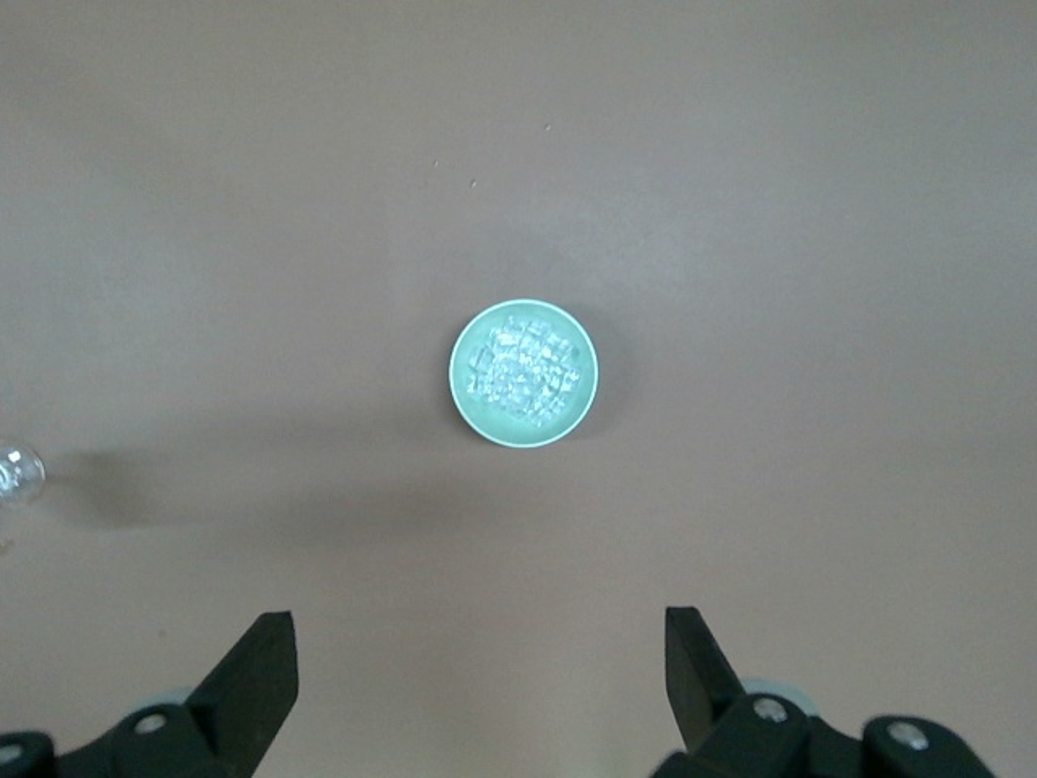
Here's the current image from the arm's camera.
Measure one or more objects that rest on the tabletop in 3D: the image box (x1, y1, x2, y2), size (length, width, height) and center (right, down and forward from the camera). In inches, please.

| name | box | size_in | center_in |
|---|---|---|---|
| mint green bowl | [449, 300, 598, 447] | [5.4, 5.3, 1.5] | [0.3, -0.6, 23.7] |

